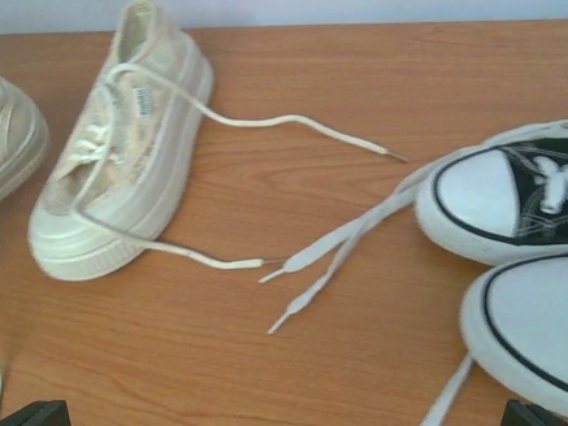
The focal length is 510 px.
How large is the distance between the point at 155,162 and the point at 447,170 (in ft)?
0.690

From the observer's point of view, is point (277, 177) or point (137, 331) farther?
point (277, 177)

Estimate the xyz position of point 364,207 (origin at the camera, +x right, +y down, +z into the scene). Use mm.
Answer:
(58, -4, 370)

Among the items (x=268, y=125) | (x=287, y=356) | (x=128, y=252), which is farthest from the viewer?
(x=268, y=125)

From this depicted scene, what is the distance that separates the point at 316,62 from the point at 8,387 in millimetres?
367

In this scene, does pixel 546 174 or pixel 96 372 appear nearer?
pixel 546 174

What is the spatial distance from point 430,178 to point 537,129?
0.259 feet

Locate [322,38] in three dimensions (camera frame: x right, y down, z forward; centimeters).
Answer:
(3.7, -16.6, 49.6)

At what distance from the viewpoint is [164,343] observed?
33.9cm

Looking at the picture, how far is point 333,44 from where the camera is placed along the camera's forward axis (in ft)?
1.594

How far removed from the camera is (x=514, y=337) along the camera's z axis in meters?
0.254

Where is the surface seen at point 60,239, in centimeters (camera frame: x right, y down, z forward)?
(-15.5, 1.8, 35.0)

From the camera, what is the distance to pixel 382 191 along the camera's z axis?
37.4cm

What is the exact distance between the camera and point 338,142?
413 millimetres

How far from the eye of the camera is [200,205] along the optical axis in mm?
405

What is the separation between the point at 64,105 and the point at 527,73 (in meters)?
0.435

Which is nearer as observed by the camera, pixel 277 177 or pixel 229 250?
pixel 229 250

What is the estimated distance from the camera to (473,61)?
0.433 meters

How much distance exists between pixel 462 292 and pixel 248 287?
0.458 feet

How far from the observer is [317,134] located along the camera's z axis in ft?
1.387

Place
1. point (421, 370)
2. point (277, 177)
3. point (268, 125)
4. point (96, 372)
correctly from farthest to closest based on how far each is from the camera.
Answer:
point (268, 125)
point (277, 177)
point (96, 372)
point (421, 370)

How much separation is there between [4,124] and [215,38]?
0.779 feet

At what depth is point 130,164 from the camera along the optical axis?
38.0 centimetres
